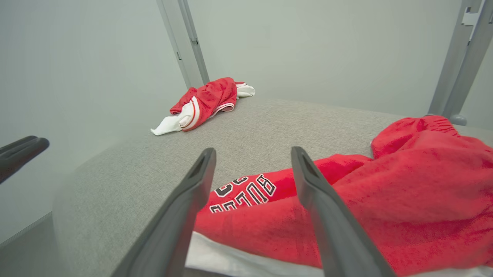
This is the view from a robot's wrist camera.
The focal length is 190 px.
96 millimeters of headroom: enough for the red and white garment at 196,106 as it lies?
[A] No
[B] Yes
[B]
